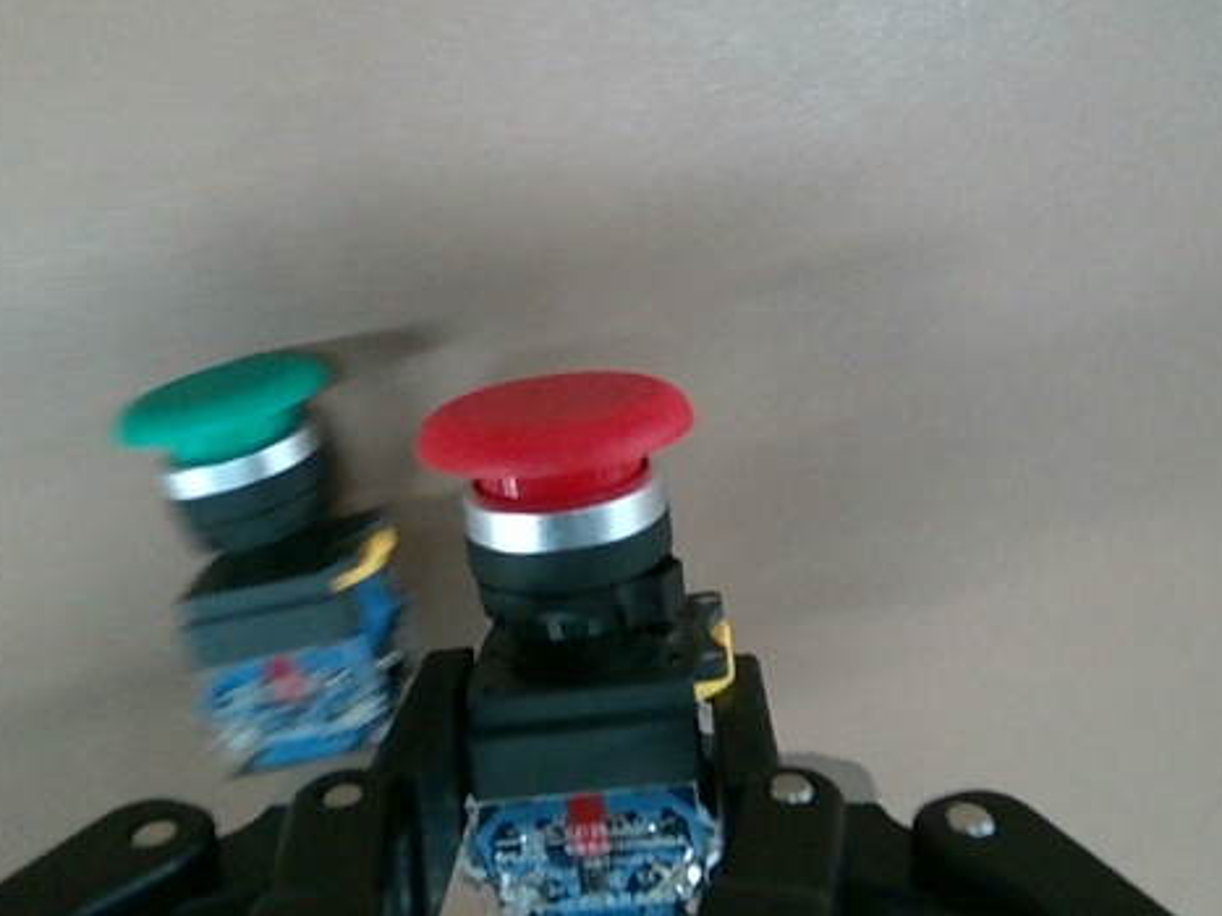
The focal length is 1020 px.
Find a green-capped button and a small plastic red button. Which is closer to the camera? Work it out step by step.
Green-capped button: pixel (236, 409), depth ≈ 18.8 cm
Small plastic red button: pixel (550, 443), depth ≈ 13.5 cm
Compare the depths: 13.5 < 18.8
Answer: small plastic red button
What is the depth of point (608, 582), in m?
0.140
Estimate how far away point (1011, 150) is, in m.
0.206
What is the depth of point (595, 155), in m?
0.206
